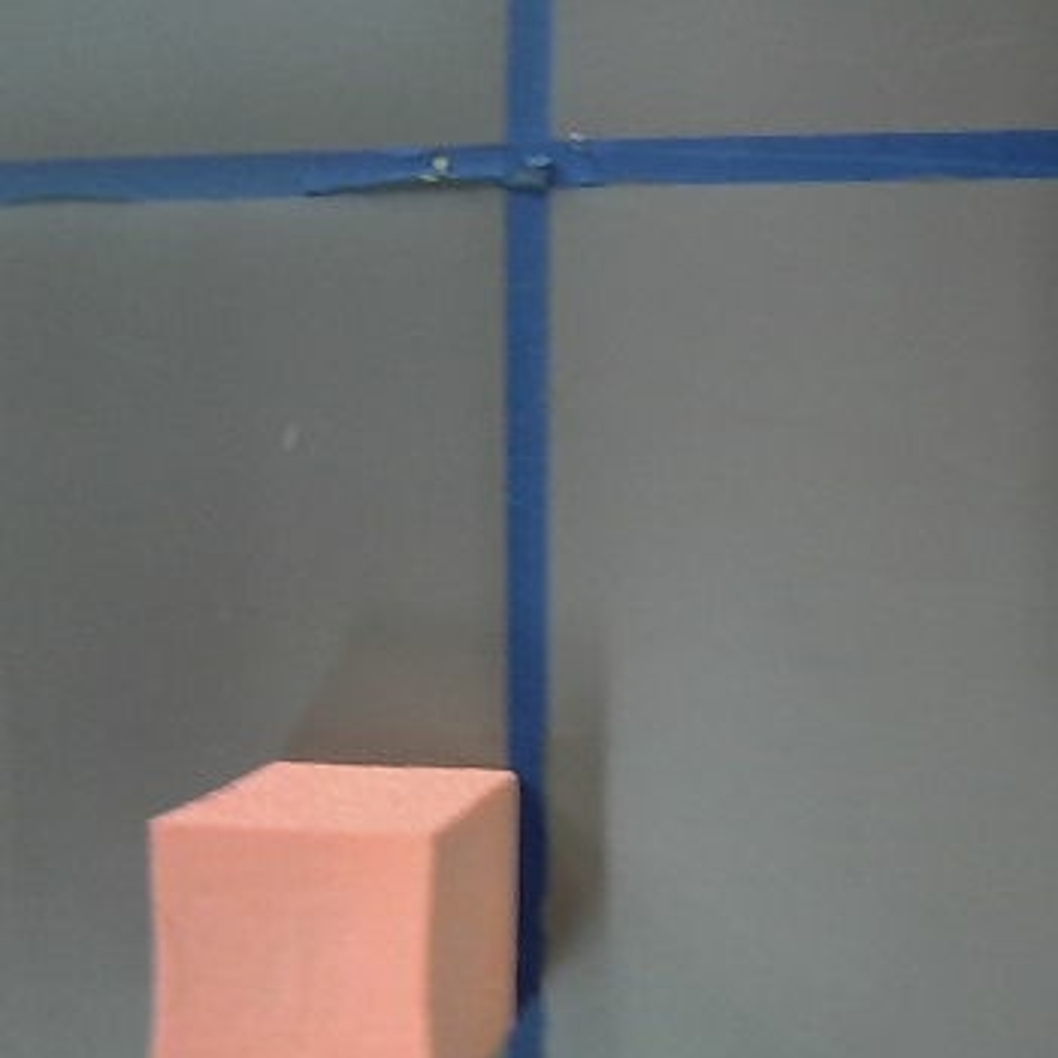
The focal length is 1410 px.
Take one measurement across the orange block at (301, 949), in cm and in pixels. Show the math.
Physical size ≈ 7.7 cm
Edge pixels: (158, 949), (512, 949)
Size in pixels = 512 - 158 = 354 px
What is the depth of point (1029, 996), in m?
0.326
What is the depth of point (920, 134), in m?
0.302
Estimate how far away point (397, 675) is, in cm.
32.9
